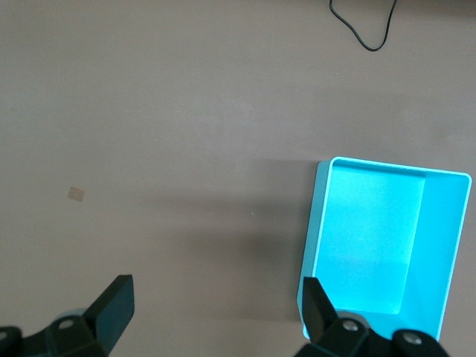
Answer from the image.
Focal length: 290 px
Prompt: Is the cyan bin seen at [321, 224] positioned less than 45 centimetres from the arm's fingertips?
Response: yes

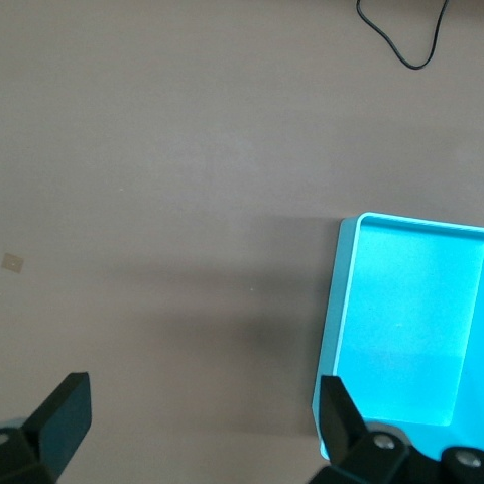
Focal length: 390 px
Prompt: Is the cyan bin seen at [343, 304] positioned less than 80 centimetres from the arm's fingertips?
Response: yes

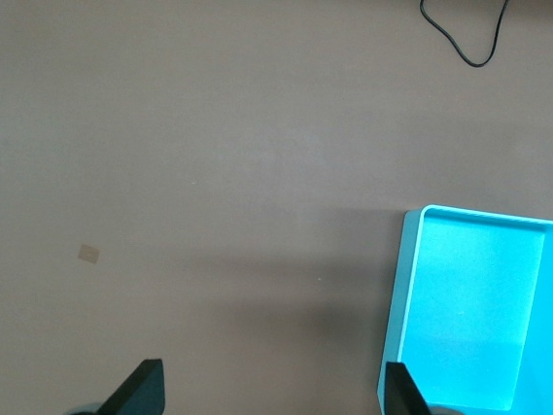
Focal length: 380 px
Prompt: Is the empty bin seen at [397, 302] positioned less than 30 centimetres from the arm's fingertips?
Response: no

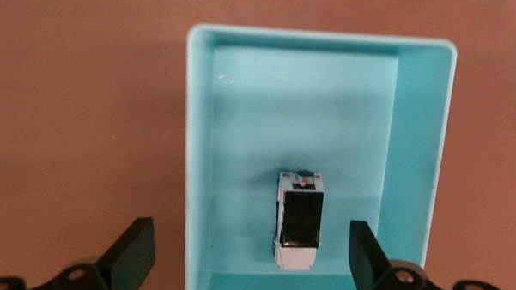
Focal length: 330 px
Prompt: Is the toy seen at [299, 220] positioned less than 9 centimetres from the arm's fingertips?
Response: no

